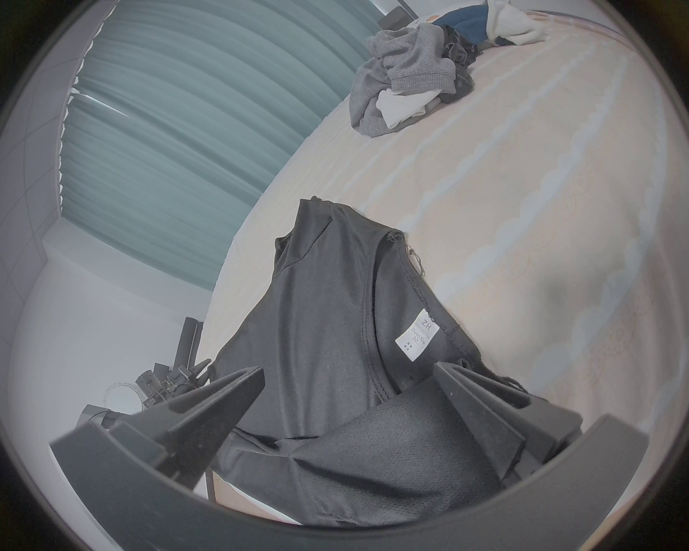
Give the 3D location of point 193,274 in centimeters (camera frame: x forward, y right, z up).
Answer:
(195.9, -190.7, 1.2)

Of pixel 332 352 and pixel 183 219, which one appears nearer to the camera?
pixel 332 352

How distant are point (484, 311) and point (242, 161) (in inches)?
66.83

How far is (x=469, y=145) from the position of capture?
14.2 centimetres

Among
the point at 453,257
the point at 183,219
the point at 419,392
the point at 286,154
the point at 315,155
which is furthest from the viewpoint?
the point at 183,219

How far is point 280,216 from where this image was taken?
0.500 meters

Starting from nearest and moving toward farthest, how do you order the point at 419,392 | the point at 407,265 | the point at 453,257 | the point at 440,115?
1. the point at 419,392
2. the point at 453,257
3. the point at 407,265
4. the point at 440,115

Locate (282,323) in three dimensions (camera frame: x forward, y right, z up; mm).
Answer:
(240, -83, -65)

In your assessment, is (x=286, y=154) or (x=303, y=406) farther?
(x=286, y=154)

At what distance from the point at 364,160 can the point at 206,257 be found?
222.3 cm

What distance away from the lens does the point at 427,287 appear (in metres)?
0.126

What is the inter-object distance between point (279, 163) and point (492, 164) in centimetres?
154.9

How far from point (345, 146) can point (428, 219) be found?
13.47 inches

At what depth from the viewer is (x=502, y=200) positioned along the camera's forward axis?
10.7 cm

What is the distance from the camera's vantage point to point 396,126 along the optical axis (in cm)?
23.9

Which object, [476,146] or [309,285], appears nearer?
[476,146]

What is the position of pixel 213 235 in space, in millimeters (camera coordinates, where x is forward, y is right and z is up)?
(1639, -1337, 410)

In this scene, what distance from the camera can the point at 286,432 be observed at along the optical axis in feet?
0.515

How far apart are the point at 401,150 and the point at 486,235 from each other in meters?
0.179

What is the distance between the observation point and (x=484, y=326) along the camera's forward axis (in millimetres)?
93

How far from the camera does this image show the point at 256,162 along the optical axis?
124.5 cm

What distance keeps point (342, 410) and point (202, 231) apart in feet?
6.940

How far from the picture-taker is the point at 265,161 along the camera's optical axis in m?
1.257
